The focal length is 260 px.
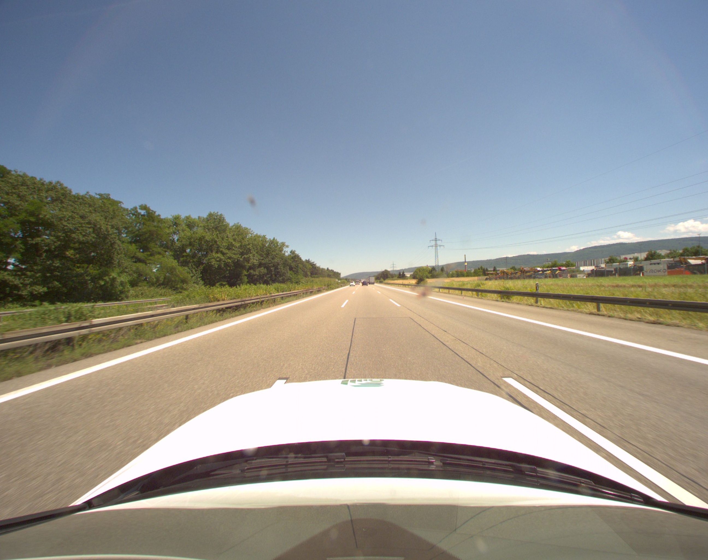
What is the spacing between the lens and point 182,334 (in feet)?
26.2

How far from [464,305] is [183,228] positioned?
226 feet

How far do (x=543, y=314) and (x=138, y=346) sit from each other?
1393 cm

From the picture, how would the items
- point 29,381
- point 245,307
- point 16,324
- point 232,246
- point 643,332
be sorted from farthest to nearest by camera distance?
point 232,246, point 245,307, point 643,332, point 16,324, point 29,381

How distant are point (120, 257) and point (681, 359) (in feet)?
149

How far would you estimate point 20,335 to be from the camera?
191 inches

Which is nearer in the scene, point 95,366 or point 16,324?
point 95,366

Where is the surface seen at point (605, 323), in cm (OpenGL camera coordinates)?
(811, -145, -872)

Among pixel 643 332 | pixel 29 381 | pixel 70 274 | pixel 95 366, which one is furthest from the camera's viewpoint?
pixel 70 274

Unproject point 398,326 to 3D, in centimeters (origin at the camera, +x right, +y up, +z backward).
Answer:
(131, -157, -882)

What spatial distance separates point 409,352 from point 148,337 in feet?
23.5

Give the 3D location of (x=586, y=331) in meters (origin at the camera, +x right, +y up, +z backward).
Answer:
(6.38, -1.46, -7.45)

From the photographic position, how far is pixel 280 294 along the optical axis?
20.4m

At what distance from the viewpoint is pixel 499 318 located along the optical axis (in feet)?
33.3

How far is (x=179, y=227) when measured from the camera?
6435 centimetres

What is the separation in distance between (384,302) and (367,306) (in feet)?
8.81

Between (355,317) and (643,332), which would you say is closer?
(643,332)

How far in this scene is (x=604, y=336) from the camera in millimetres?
7046

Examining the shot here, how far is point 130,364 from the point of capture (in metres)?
5.11

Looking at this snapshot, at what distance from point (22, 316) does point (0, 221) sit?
95.2 feet

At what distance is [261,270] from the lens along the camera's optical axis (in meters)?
78.6

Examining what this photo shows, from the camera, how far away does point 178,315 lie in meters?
9.14

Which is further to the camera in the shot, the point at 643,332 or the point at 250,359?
the point at 643,332
